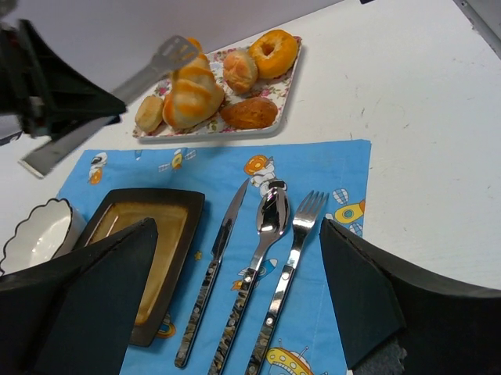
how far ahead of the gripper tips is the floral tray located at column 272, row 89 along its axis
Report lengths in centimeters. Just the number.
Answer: 36.3
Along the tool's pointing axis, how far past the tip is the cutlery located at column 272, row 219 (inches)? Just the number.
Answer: 4.6
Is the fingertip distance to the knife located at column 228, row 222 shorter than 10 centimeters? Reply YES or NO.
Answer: NO
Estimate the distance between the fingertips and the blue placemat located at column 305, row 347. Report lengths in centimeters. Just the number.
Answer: 19.3
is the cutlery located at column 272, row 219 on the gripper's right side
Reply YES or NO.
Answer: YES
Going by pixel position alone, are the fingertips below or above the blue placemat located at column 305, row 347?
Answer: above
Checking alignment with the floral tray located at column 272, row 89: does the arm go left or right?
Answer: right
